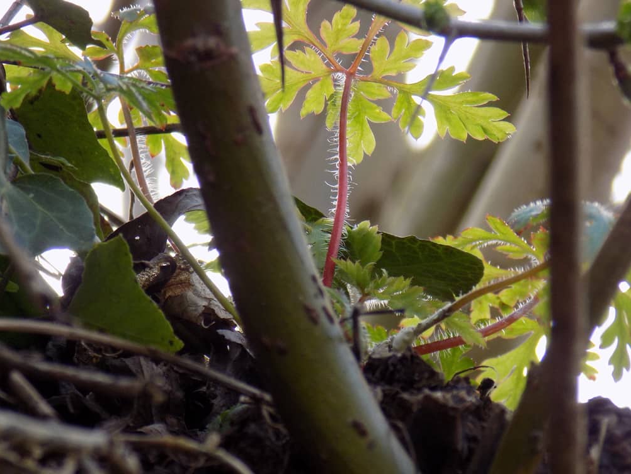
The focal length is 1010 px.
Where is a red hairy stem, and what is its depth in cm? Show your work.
Pixel: (343, 156)
Edge pixels: (325, 285), (377, 17)
Size in pixels = √((377 - 325)² + (285 - 17)²) = 273 px
Real size ≈ 7.1 cm
Depth = focal length · real size / size in pixels = 1010 · 7.1 / 273 = 26.3 cm
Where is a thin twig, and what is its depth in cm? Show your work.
Pixel: (458, 306)
Edge pixels: (390, 343), (548, 260)
Size in pixels = √((548 - 390)² + (343 - 260)²) = 178 px
Real size ≈ 3.9 cm
Depth = focal length · real size / size in pixels = 1010 · 3.9 / 178 = 22.1 cm
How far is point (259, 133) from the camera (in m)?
0.183
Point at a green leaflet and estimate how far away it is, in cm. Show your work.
Pixel: (120, 299)
Edge pixels: (87, 255), (169, 351)
Size in pixels = √((169 - 87)² + (351 - 255)²) = 126 px
Real size ≈ 2.6 cm
Depth = focal length · real size / size in pixels = 1010 · 2.6 / 126 = 20.8 cm
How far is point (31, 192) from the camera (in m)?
0.217
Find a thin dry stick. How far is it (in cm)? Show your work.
Pixel: (141, 131)
Edge pixels: (95, 135), (181, 128)
Size in pixels = √((181 - 95)² + (135 - 128)²) = 86 px
Real size ≈ 2.4 cm
Depth = focal length · real size / size in pixels = 1010 · 2.4 / 86 = 28.2 cm
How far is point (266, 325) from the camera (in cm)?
17.8
